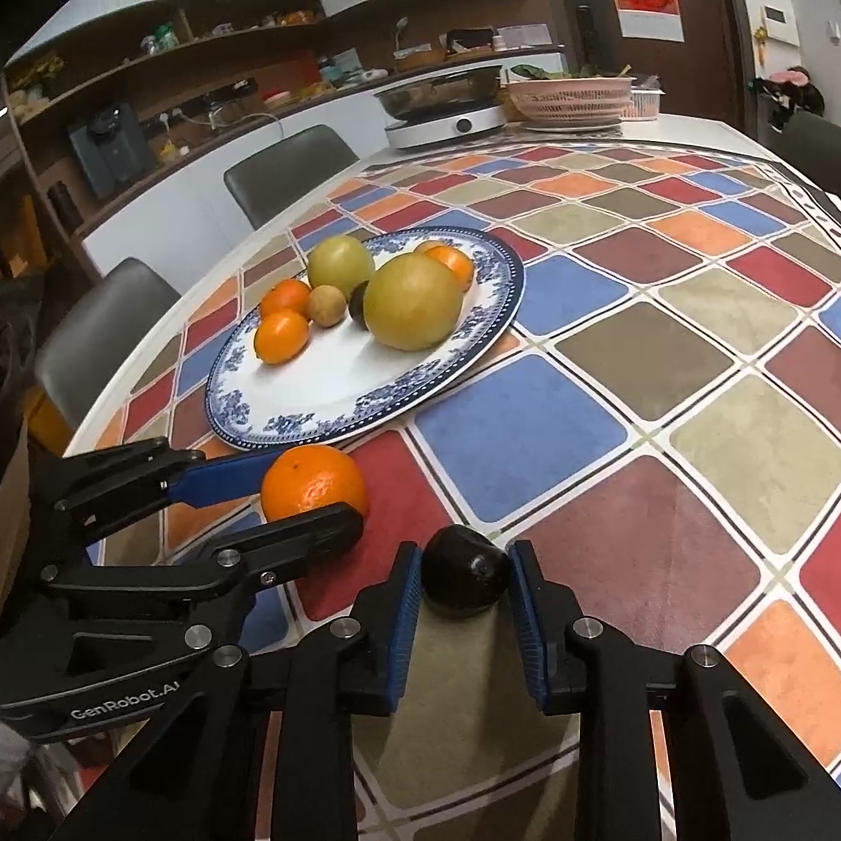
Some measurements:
Before I do anything, I need to know how wide the dark fruit at (464, 567) is. (Unit: centimetres) No need to be exact. That'd be about 3 cm.
Which is the far one, the blue-and-white plate or the green fruit at (413, 299)? Farther: the blue-and-white plate
